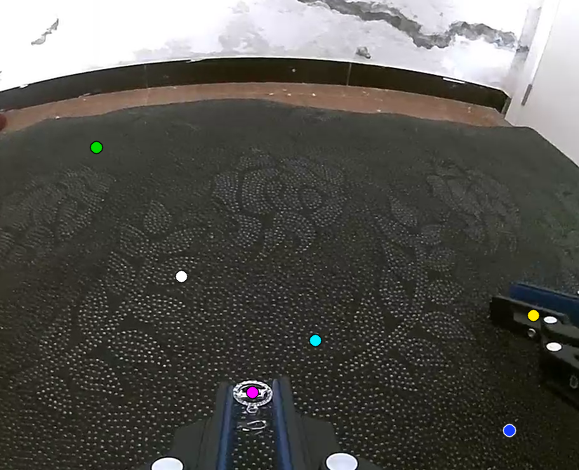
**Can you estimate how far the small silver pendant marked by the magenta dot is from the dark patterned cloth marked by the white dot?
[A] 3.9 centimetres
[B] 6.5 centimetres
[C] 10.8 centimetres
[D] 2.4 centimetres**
[C] 10.8 centimetres

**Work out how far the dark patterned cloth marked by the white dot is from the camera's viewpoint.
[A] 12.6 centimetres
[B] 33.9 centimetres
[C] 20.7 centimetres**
[C] 20.7 centimetres

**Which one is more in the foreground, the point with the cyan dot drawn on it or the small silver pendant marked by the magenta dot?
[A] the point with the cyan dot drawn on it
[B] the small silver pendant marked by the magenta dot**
[B] the small silver pendant marked by the magenta dot

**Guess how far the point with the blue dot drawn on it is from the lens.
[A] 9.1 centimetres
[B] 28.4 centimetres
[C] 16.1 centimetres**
[C] 16.1 centimetres

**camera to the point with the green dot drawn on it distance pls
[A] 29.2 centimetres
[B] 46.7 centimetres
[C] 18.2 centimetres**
[A] 29.2 centimetres

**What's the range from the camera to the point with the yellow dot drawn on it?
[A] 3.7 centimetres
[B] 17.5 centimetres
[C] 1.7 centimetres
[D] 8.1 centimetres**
[B] 17.5 centimetres

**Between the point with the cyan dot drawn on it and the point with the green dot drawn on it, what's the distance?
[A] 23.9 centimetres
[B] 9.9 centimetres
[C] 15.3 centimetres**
[A] 23.9 centimetres

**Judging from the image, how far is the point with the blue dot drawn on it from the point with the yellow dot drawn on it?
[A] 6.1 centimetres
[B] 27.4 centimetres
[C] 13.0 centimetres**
[A] 6.1 centimetres

